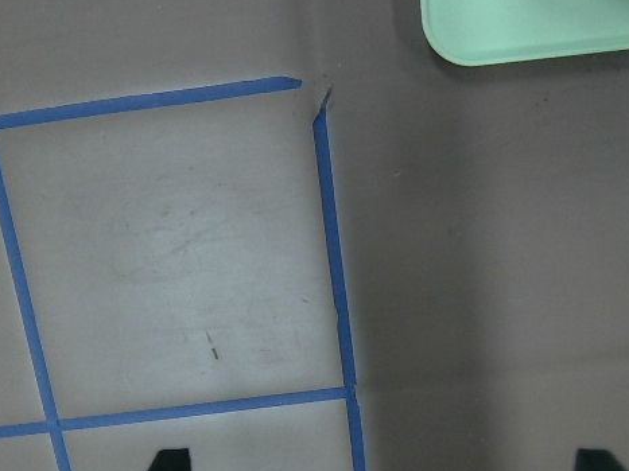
Roughly how far is pixel (267, 172) from pixel (34, 62) in the actual scene? (Unit: meters) Round it. Answer in JSON. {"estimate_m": 0.19}
I'd like to know the distance between pixel (612, 101) and pixel (226, 417). (Unit: meters) Round it. Answer in JSON. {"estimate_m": 0.39}
How far is it from pixel (12, 71) over to pixel (567, 358)? (Unit: meters) Round it. Answer in JSON. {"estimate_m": 0.49}
How much distance separates the camera from pixel (567, 358)? (Unit: meters) Round it. Answer in JSON. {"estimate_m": 0.50}
